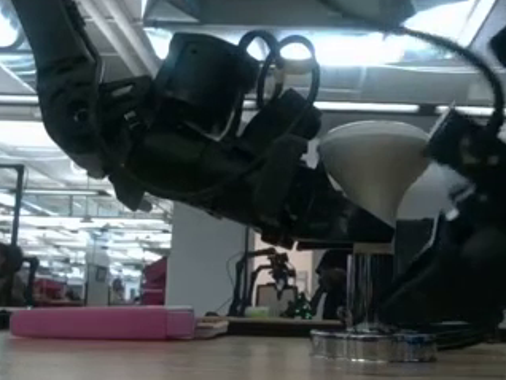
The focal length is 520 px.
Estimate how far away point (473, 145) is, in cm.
27.5
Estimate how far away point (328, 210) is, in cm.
38.8
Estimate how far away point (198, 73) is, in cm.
40.7
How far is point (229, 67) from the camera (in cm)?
41.7
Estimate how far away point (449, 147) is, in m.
0.295
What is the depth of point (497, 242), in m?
0.242
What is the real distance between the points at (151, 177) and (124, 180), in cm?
2.2
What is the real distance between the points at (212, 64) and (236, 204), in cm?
11.4
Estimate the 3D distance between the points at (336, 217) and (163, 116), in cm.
16.5
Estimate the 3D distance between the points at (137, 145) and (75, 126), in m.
0.045
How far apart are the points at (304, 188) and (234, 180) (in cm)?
6.0
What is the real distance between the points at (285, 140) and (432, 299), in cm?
13.5
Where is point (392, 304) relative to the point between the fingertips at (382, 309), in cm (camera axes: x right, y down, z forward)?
0.2, -0.5, -2.4
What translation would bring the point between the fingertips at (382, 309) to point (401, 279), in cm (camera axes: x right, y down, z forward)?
1.4, -2.1, 0.5
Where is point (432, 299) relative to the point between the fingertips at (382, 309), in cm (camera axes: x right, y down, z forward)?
2.5, -0.9, -3.7
